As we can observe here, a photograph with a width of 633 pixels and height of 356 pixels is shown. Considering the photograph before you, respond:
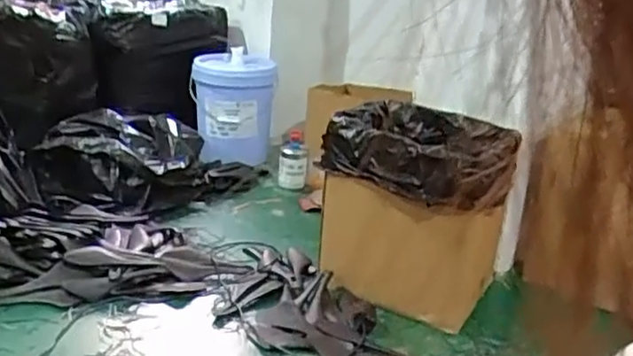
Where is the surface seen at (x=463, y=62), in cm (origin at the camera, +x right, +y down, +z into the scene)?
(36.0, -28.4, 158.6)

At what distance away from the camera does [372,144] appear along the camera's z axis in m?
1.360

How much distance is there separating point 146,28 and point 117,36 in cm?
13.7

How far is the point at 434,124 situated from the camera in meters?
1.599

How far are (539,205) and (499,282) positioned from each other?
0.715 feet

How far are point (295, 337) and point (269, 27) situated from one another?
1.498m

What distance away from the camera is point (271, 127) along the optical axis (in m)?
2.392

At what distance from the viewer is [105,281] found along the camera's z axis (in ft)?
4.736

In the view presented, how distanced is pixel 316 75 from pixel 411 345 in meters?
1.576

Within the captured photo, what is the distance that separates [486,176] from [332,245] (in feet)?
1.237

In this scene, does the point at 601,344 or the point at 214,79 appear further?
the point at 214,79

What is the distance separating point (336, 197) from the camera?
1424 mm

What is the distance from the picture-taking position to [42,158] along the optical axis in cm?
184.9

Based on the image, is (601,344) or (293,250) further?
(293,250)

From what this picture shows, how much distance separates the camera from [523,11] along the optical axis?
5.053 feet

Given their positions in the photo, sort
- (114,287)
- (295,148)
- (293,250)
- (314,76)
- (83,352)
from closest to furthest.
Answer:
(83,352), (114,287), (293,250), (295,148), (314,76)

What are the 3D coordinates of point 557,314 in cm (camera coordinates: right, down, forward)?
(55.3, 31.5, 148.3)

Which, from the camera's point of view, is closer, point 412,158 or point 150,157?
point 412,158

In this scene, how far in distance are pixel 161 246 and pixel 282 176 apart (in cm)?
59.6

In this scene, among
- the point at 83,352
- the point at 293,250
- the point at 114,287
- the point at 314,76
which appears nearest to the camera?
the point at 83,352

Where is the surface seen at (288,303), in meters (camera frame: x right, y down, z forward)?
(-0.062, 0.279, 1.436)

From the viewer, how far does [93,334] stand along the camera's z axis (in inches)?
51.51

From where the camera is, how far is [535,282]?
1.601m
